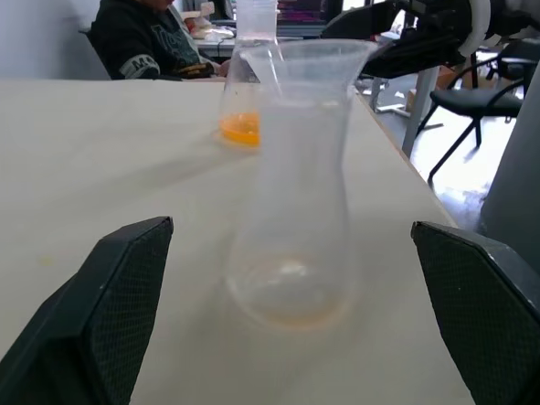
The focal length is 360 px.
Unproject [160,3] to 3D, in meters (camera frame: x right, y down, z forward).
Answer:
(-0.306, -0.558, 1.003)

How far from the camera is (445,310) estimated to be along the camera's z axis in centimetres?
8.6

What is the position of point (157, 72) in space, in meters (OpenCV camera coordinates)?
(-0.294, -0.341, 0.941)

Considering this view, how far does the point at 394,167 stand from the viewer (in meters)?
0.385

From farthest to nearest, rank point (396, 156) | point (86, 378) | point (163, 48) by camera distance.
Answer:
point (163, 48)
point (396, 156)
point (86, 378)

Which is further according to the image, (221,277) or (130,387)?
(221,277)

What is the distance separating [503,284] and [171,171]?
333 millimetres

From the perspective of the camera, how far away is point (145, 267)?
0.260 ft

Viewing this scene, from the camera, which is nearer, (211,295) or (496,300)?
(496,300)

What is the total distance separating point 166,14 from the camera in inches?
42.23

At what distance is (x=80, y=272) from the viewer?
65 mm

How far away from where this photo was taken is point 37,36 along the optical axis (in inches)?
33.60

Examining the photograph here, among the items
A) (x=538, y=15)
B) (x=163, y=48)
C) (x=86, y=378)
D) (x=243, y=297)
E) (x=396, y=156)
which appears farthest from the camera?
(x=163, y=48)

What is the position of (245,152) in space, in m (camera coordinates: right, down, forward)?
(-0.028, -0.057, 0.407)

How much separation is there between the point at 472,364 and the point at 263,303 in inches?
5.46

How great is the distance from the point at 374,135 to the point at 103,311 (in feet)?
1.452

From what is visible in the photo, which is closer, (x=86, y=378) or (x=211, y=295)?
(x=86, y=378)

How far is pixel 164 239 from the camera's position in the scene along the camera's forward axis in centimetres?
9.6

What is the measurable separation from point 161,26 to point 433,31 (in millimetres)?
942

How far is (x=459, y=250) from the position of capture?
78mm

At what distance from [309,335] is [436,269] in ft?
0.375

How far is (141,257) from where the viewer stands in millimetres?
77

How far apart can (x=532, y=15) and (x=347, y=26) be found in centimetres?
14.3
